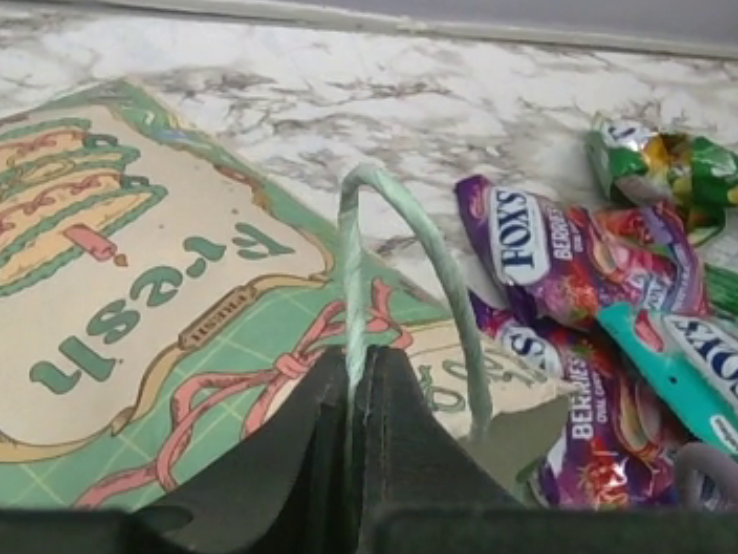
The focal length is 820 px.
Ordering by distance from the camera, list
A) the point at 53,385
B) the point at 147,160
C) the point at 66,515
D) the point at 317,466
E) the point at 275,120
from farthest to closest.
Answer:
the point at 275,120
the point at 147,160
the point at 53,385
the point at 317,466
the point at 66,515

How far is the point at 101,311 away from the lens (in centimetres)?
23.6

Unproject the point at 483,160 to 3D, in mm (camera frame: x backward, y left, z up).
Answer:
(-605, -85, 86)

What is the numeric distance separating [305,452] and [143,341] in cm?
14.6

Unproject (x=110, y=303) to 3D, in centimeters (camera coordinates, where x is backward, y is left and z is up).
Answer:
(-23.8, 7.4, -0.7)

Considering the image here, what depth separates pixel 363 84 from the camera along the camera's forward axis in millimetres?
632

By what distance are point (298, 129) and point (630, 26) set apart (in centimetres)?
41.1

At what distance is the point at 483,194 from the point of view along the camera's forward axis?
54.8cm

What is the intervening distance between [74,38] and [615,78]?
1.510 feet

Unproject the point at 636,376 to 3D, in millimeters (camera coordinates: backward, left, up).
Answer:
(-459, -151, -56)

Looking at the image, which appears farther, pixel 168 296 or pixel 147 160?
pixel 147 160

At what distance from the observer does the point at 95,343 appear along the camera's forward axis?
229mm

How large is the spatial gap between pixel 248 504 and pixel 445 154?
537 millimetres

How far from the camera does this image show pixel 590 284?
480 mm

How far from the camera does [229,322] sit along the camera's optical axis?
0.761 feet

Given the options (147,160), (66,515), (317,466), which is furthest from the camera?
(147,160)

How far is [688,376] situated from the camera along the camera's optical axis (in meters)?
0.417

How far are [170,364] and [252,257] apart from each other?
0.044 metres

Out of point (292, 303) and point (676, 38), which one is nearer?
point (292, 303)

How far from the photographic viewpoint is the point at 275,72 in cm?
61.4

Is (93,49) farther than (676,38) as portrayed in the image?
No

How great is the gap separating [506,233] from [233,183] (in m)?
0.262

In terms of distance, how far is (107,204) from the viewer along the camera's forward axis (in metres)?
0.269
